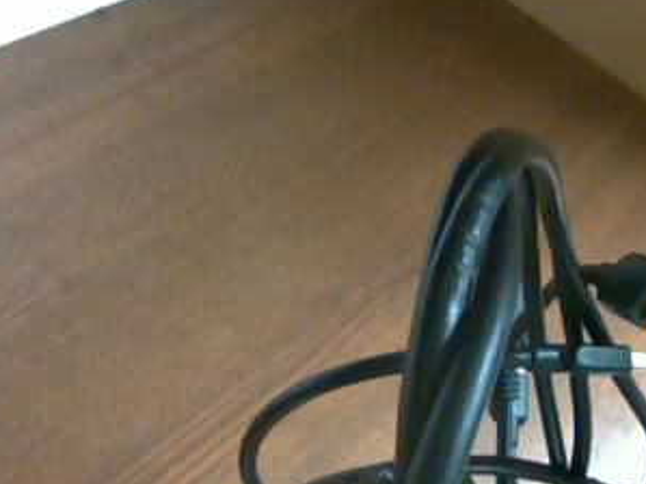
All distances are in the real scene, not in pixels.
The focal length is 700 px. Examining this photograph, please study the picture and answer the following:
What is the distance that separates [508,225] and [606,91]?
82.6 cm

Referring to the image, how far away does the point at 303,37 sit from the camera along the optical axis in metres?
0.778

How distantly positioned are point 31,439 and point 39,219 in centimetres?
18.1

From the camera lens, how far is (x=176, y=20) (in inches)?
29.81

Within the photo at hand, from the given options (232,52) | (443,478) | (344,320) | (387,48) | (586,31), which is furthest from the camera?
(586,31)

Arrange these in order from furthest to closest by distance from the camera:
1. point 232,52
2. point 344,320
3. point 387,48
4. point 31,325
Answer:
point 387,48, point 232,52, point 344,320, point 31,325

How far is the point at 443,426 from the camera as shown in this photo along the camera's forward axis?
0.248ft

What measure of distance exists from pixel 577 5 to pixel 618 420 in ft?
1.745

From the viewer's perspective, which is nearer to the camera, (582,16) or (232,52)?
(232,52)

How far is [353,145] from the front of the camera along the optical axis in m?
0.691

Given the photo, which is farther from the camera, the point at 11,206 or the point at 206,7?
the point at 206,7

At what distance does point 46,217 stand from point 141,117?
0.133 meters

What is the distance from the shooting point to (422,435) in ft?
0.254

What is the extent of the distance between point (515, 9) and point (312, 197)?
443 millimetres

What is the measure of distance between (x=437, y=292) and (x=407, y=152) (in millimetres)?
629

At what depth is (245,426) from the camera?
19.99 inches

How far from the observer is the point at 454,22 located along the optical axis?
847 millimetres

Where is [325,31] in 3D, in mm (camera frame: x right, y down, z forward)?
(6, -233, 791)

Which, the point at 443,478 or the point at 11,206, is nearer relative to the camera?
the point at 443,478

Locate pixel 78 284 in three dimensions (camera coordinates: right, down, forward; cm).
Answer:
(-17.9, 3.2, 55.7)

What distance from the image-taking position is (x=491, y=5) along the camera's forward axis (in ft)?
2.909

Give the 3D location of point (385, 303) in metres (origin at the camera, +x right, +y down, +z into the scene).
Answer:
(0.054, 0.052, 0.588)

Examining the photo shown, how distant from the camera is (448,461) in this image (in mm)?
76
